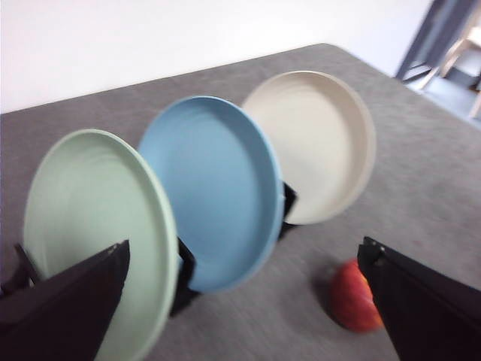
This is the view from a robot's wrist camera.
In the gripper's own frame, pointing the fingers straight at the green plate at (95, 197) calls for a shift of 15.1 centimetres to the left and 6.4 centimetres down.
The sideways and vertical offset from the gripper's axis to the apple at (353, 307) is 11.4 centimetres to the right and 18.2 centimetres down.
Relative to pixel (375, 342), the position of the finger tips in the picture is higher.
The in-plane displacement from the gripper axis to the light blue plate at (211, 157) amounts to 3.8 centimetres to the left and 3.6 centimetres down.
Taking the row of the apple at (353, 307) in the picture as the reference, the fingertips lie above it.
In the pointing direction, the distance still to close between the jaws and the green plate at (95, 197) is 20.2 centimetres.
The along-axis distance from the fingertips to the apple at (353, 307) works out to 17.8 centimetres.
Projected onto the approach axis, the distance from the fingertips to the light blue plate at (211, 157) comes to 24.6 centimetres.
